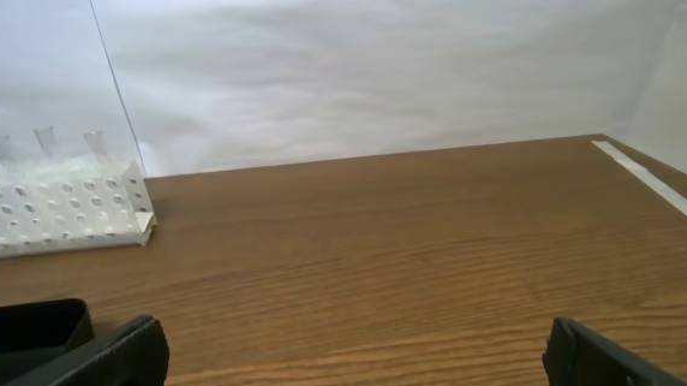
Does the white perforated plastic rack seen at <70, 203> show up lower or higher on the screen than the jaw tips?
Higher
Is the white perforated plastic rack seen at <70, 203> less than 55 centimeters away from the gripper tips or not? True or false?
True
